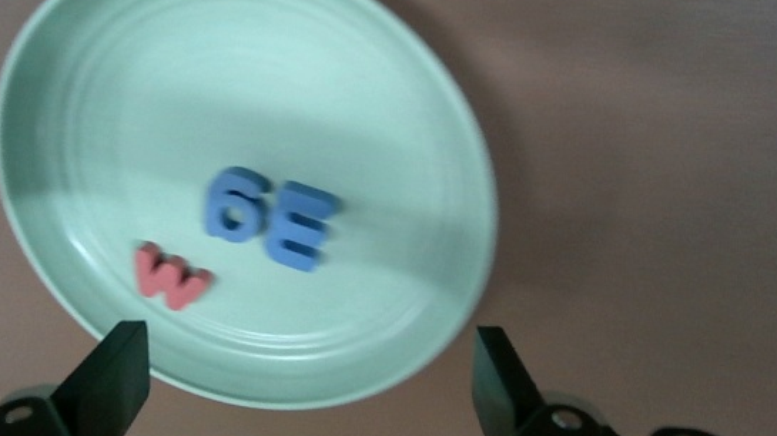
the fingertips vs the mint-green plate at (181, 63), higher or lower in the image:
Lower
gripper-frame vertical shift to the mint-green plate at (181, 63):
Up 4 inches
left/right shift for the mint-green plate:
Left 2 inches
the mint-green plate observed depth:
9 inches
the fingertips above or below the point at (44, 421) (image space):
Above
